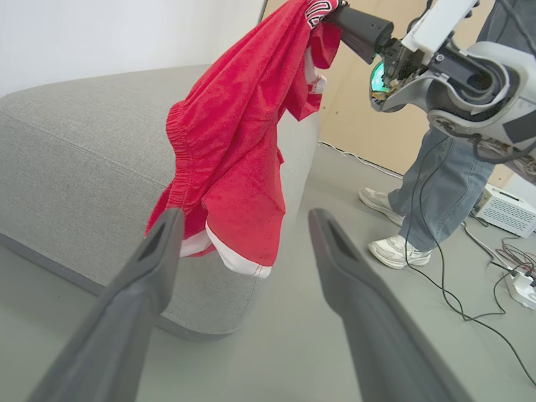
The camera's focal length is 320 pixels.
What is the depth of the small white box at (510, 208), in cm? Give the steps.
Actual span ≈ 19.4 cm
Edges: (502, 228), (516, 196)
Apparent span = √((516 − 502)² + (228 − 196)²) = 35 px
Distance from the camera = focal length × actual span ÷ apparent span = 320 × 19.4 ÷ 35 = 177.4 cm
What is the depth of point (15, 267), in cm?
61.2
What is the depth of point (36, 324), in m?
0.534
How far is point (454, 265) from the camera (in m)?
1.181
